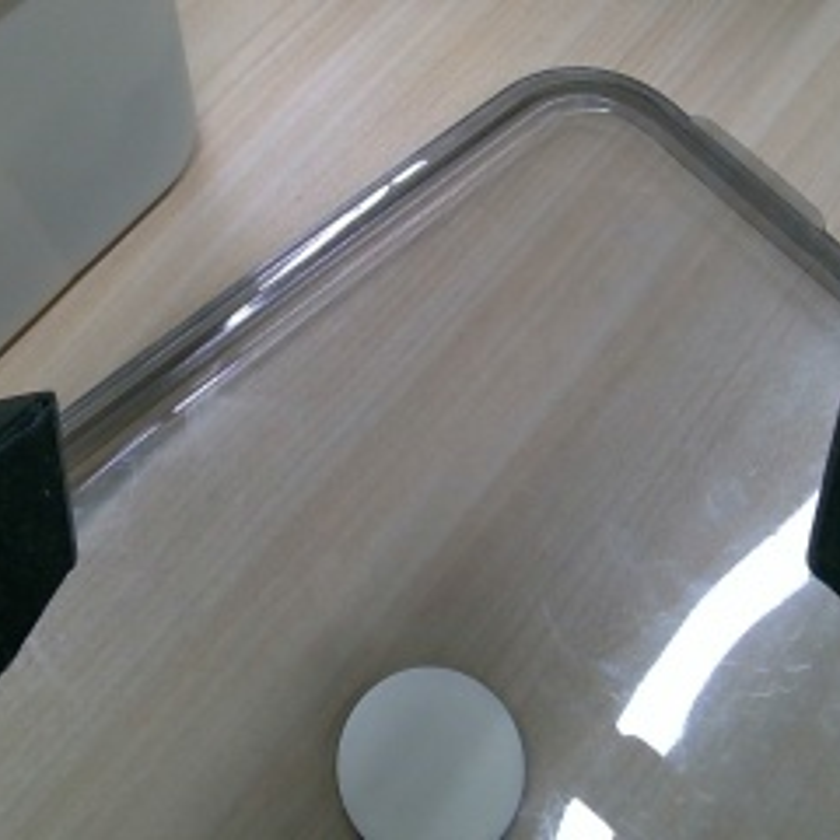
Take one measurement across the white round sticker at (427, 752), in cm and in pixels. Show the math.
Physical size ≈ 3.4 cm
Edges: (337, 752), (523, 752)
Size in the image = 523 - 337 = 186 px
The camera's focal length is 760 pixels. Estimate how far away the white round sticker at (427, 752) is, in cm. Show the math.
Depth = focal length × physical size / size in the image = 760 × 3.4 / 186 = 13.9 cm
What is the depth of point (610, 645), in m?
0.151
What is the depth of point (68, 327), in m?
0.172
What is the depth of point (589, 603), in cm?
15.3
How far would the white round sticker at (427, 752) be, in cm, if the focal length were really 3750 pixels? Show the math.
Depth = focal length × physical size / size in the image = 3750 × 3.4 / 186 = 68.5 cm
